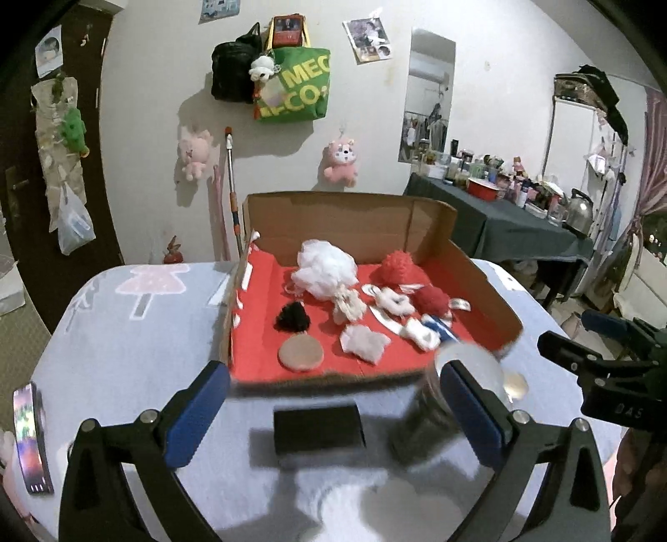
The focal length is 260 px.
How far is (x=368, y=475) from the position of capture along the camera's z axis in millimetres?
190

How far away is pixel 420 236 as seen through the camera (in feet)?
1.498

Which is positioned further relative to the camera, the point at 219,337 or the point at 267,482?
the point at 219,337

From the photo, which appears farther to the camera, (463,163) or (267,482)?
(463,163)

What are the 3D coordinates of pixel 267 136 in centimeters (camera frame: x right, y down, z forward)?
(-33.3, -76.7, 108.7)

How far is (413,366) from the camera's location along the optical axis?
29.2 cm

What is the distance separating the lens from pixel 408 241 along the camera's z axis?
458mm

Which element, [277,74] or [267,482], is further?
[277,74]

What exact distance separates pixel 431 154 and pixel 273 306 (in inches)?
52.59

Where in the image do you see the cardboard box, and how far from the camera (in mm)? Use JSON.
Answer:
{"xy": [346, 217], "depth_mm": 417}

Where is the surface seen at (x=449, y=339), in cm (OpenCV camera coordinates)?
(15.4, 6.7, 31.3)

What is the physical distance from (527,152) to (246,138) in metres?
1.892

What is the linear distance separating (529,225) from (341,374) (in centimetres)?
109.7

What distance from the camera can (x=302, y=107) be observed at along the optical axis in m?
0.881

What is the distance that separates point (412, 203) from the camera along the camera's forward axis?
0.418 metres

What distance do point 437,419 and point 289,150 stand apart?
1317 millimetres

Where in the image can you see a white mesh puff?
[325,269]

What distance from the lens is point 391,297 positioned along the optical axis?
382mm

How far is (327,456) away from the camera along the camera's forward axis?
0.161 m
